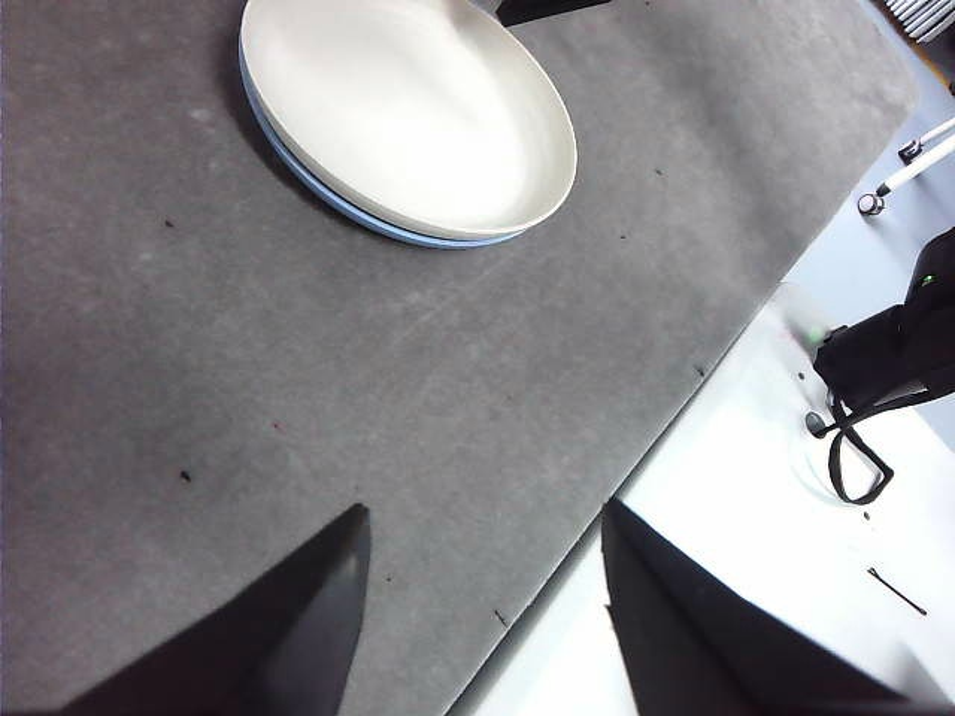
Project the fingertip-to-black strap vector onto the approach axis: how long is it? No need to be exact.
Approx. 33 cm
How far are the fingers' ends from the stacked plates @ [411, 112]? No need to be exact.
Approx. 35 cm
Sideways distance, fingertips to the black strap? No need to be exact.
Right: 25 cm
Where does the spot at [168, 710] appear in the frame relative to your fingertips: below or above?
Below
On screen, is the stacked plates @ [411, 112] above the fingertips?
Yes
